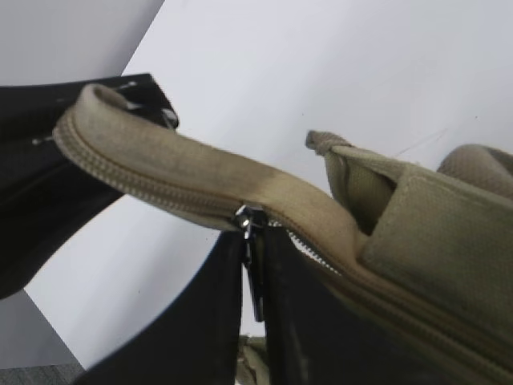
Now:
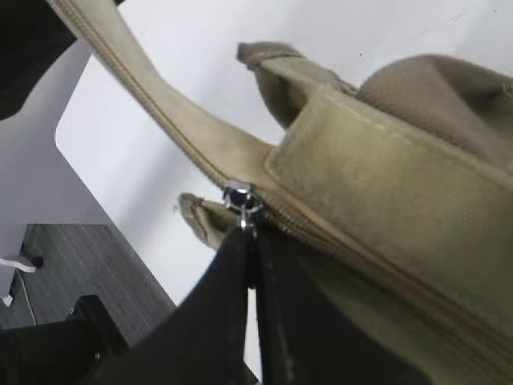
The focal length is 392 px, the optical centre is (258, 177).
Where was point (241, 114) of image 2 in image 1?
hidden
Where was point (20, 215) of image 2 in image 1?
out of view
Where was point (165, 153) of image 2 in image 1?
[147, 275]
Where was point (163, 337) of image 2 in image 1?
on the gripper
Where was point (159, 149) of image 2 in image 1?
[140, 271]
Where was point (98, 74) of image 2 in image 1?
hidden
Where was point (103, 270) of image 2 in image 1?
out of view
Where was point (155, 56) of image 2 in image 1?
hidden
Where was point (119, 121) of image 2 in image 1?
[92, 242]
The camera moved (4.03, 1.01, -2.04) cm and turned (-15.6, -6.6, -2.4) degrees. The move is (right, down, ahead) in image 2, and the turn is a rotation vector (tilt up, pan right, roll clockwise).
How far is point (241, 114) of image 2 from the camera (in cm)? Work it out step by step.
In image 1: hidden, so can't triangulate
Depth ≈ 40.2 cm
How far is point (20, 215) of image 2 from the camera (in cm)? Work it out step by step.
In image 1: out of view, so can't triangulate
Depth ≈ 67.5 cm
